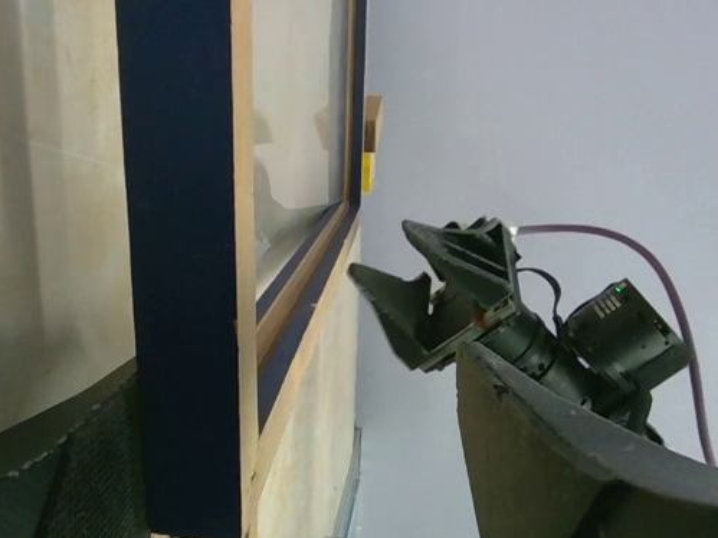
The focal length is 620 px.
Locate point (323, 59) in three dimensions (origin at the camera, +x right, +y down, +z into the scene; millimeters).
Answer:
(-25, -142, 421)

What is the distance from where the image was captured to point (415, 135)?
0.776 m

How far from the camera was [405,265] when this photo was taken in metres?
0.819

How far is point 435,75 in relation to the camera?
0.756 meters

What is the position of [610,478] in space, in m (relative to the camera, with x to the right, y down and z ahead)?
(0.029, 0.024, 0.073)

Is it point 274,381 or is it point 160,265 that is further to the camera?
point 274,381

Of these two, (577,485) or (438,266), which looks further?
(438,266)

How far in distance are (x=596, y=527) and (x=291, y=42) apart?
304 mm

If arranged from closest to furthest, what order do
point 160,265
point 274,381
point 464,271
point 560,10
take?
point 160,265 < point 274,381 < point 464,271 < point 560,10

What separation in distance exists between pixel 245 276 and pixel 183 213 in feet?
0.051

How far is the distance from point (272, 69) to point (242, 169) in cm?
21.3

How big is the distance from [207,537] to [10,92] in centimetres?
9.1

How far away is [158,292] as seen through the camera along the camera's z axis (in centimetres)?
10.2

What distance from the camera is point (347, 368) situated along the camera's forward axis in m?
0.691

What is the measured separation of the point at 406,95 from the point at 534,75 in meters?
0.150

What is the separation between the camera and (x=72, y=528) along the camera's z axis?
0.268 ft

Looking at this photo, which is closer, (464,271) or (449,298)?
(464,271)

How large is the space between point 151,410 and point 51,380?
0.121 feet

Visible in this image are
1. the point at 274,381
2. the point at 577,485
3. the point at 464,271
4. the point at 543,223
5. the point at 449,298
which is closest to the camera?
the point at 577,485

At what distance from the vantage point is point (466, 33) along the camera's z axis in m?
0.741

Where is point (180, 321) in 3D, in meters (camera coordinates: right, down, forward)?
(-0.030, 0.009, 0.103)

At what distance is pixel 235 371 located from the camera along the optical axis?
10.5 centimetres

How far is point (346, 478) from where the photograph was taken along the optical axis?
29.59 inches
